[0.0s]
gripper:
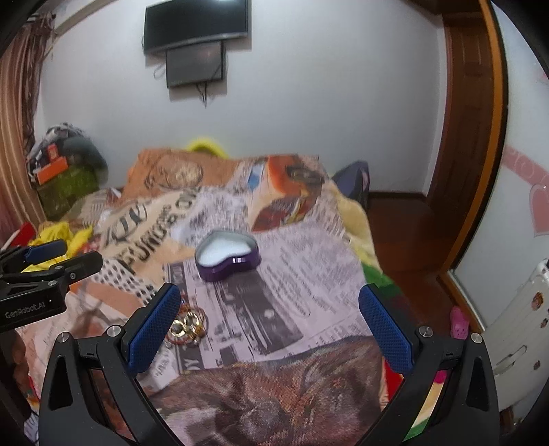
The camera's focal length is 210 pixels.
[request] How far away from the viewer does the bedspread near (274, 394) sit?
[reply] 152 millimeters.
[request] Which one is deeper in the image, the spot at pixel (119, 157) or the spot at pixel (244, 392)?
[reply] It's the spot at pixel (119, 157).
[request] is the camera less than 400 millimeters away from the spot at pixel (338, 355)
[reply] yep
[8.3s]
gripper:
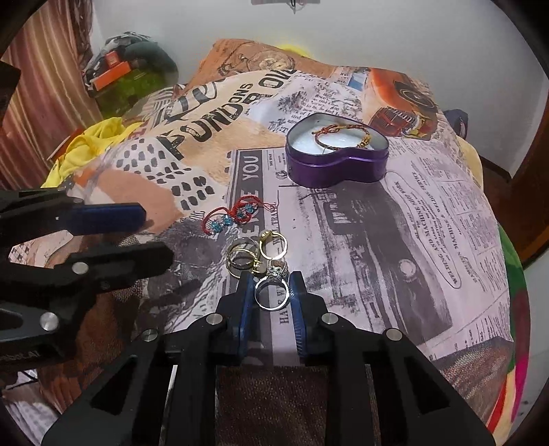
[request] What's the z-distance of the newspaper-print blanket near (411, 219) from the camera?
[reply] Estimated at 143 millimeters.
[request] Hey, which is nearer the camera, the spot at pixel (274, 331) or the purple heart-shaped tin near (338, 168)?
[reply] The spot at pixel (274, 331), by the look of it.
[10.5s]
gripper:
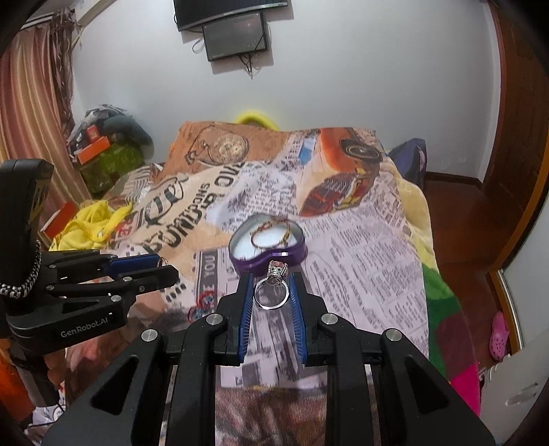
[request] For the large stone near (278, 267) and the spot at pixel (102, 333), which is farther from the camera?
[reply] The large stone near (278, 267), by depth.
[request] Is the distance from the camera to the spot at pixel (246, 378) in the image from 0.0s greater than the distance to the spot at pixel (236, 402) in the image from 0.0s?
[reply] yep
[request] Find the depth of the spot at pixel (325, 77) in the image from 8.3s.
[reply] It's about 485 millimeters away.
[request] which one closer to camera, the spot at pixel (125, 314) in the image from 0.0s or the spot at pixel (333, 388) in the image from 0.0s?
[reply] Looks like the spot at pixel (333, 388) in the image from 0.0s.
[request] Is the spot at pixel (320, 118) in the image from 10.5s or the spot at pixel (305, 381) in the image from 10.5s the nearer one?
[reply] The spot at pixel (305, 381) in the image from 10.5s is the nearer one.
